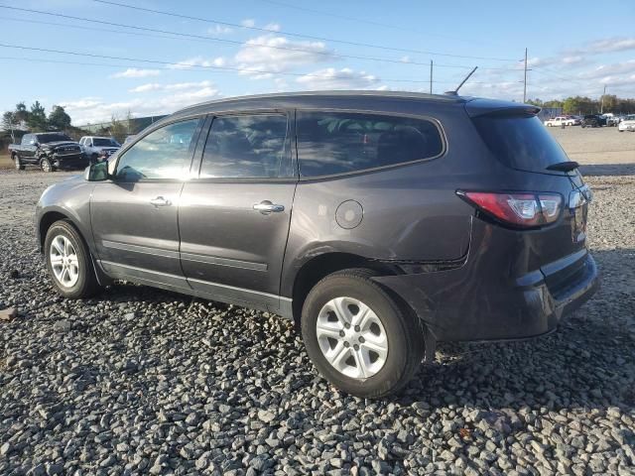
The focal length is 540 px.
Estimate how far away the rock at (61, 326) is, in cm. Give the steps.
Opposite edges: (53, 326), (72, 326)
Real size ≈ 15.6 cm
Apparent size = 72 - 53 = 19 px
Distance = focal length × real size / apparent size = 540 × 15.6 / 19 = 443.4 cm
